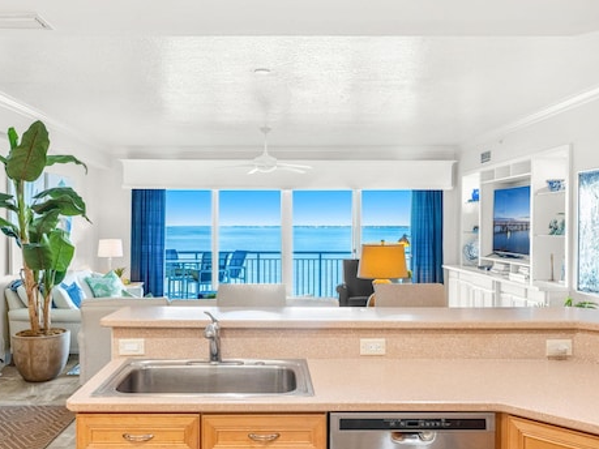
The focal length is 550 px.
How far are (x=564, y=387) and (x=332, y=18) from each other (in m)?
1.77

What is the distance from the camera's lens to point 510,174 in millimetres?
6378

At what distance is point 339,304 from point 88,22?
15.8ft

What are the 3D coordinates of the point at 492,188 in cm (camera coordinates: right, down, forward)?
(250, -46, 710)

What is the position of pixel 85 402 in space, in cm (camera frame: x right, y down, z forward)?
(-73, 61, 186)

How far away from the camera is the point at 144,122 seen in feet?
20.3

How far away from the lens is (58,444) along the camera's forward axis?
3629 mm

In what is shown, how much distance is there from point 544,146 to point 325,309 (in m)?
3.79

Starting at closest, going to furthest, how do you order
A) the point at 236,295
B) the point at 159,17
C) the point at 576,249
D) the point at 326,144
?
the point at 159,17
the point at 236,295
the point at 576,249
the point at 326,144

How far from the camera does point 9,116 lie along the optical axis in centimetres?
534

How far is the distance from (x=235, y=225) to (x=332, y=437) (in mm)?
6720

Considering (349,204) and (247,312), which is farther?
(349,204)

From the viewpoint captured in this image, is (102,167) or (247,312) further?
(102,167)

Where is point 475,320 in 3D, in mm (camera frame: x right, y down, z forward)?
(809, 441, 2506)

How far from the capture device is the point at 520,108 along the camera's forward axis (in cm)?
545

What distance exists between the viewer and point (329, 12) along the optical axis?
2.32 m

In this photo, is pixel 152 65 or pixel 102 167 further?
pixel 102 167

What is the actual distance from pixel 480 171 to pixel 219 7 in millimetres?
5569

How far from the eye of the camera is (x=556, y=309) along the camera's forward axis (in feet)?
9.22

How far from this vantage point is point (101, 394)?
1.94 meters

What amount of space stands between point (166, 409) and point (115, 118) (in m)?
4.76

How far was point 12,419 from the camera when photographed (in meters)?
4.07

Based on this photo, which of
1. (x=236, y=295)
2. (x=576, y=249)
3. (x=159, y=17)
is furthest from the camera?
(x=576, y=249)
